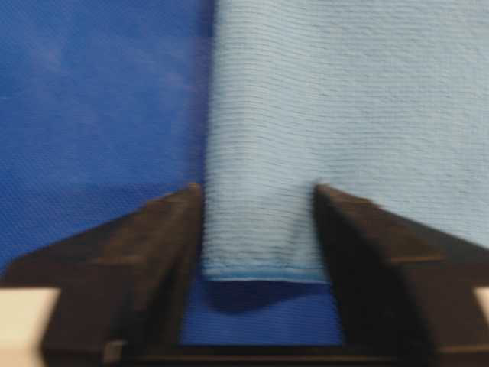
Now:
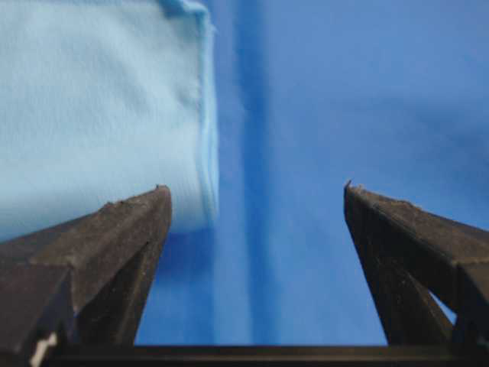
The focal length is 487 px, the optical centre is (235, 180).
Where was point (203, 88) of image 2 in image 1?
out of view
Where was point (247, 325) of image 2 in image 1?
out of view
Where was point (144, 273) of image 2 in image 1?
on the gripper
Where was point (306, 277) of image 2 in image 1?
out of view
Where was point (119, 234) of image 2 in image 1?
on the gripper
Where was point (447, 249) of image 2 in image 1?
on the gripper
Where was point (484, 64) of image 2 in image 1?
out of view
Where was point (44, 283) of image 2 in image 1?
on the gripper
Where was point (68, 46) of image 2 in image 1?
out of view
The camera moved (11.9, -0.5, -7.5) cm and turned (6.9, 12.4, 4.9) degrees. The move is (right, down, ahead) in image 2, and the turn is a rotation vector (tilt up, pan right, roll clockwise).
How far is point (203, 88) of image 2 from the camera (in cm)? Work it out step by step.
In image 1: out of view, so can't triangulate
Depth by eye ≈ 26.4 cm
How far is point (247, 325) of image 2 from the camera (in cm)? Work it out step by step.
In image 1: out of view, so can't triangulate
Depth by eye ≈ 23.9 cm
